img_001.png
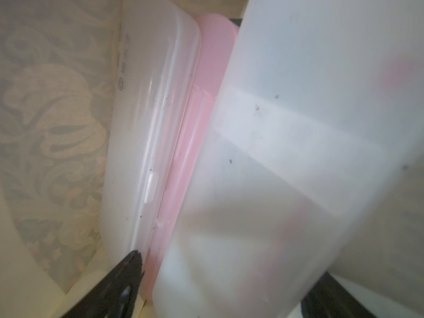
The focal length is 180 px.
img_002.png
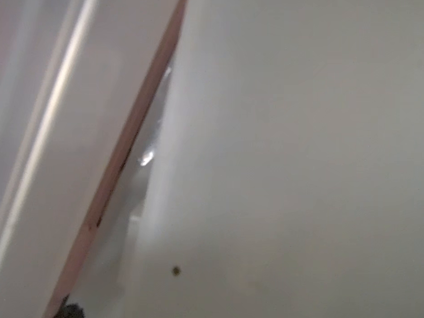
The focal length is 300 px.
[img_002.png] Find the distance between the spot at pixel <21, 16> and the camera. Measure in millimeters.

Around 71mm.

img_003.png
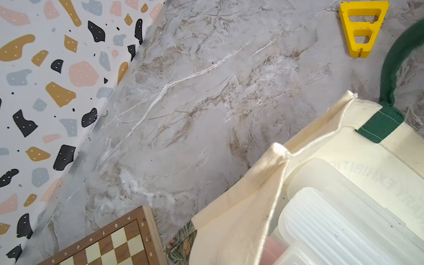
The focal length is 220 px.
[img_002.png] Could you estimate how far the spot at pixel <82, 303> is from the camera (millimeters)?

Close to 127mm.

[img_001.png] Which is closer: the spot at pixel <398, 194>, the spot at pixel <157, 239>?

the spot at pixel <398, 194>

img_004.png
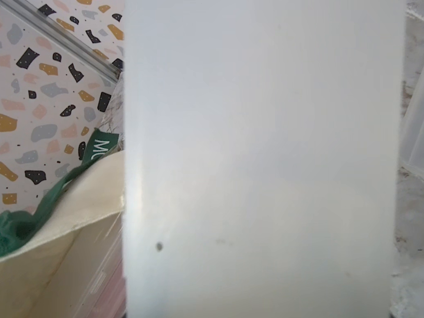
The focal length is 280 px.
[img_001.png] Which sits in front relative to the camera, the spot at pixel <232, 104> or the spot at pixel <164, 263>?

The spot at pixel <232, 104> is closest.

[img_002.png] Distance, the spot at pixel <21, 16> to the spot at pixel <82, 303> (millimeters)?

Straight line: 100mm.

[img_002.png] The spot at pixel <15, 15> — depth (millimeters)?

That's 71mm.

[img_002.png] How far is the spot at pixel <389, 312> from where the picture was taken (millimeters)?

Maybe 65mm.

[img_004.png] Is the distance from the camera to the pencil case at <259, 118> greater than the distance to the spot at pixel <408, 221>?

no

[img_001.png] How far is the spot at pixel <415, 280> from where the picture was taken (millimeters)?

60mm, roughly.

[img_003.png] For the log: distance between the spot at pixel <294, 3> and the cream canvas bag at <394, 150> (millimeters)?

Roughly 437mm in a straight line.

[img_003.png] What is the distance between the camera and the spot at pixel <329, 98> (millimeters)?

Roughly 407mm from the viewpoint.

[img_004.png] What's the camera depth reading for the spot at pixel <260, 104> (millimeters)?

I'd estimate 64mm.

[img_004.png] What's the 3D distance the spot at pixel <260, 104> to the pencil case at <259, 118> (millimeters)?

roughly 3mm

